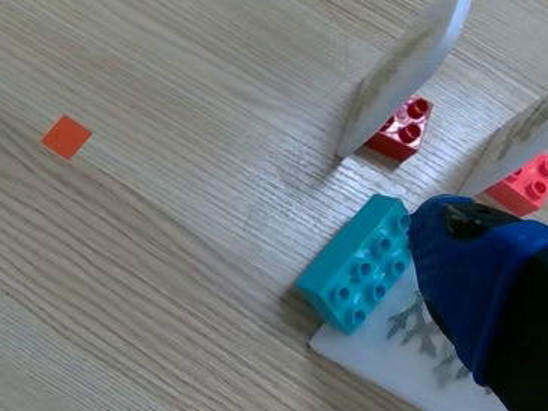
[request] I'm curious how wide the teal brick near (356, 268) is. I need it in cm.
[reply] roughly 4 centimetres
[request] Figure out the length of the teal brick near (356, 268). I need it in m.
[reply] My estimate is 0.07 metres.
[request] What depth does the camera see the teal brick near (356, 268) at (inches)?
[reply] The camera is 11 inches from the teal brick near (356, 268).
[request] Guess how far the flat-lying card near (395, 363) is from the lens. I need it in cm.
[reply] The camera is 26 centimetres from the flat-lying card near (395, 363).
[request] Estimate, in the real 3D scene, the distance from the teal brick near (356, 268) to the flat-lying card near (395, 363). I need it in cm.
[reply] It comes to 5 centimetres.
